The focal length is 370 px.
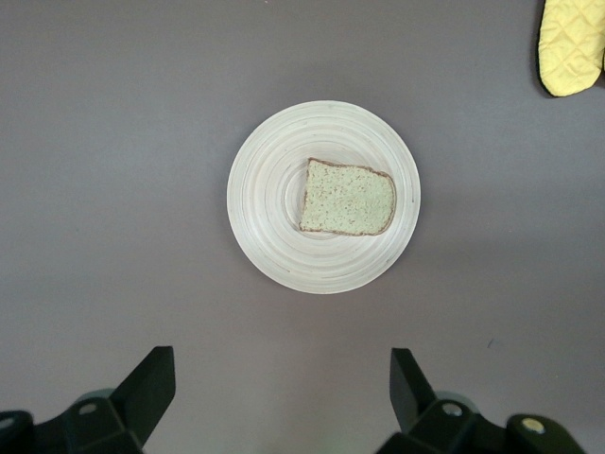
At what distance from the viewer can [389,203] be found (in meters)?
0.57

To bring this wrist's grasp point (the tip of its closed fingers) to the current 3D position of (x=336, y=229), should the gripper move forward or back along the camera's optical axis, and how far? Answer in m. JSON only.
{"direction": "forward", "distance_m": 0.424}

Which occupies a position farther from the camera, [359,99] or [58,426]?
[359,99]

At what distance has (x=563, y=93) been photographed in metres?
0.57

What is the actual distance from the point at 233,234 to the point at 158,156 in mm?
185

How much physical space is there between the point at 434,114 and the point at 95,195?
1.904ft

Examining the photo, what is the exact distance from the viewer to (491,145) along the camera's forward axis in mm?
594

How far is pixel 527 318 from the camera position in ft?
2.10

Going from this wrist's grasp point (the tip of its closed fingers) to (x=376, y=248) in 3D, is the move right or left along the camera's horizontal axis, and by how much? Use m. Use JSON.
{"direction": "right", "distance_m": 0.124}

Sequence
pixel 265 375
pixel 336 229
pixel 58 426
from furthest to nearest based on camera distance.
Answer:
pixel 265 375 → pixel 336 229 → pixel 58 426

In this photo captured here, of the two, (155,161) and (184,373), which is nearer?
(155,161)

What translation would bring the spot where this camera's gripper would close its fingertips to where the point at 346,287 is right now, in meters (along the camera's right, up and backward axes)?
(0.077, -0.029, -0.435)

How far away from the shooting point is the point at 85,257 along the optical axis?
637 mm

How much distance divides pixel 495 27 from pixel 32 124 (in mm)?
760

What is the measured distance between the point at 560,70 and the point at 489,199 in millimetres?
217

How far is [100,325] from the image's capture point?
2.158 ft

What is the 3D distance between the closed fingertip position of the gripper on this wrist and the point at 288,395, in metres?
0.56

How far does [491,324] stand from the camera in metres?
0.64

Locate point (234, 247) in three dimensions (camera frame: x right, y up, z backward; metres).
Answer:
(-0.122, -0.028, -0.633)

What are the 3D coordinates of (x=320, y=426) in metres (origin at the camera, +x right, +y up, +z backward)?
(0.029, -0.365, -0.683)

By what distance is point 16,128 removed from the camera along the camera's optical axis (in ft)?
1.97

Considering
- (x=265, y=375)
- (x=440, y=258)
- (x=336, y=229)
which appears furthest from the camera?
(x=265, y=375)

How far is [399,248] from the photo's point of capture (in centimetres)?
58.0

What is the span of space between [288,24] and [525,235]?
52.1cm

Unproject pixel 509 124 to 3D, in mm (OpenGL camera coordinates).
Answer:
(329, 172, -587)

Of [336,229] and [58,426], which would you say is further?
[336,229]

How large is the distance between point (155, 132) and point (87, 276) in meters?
0.28
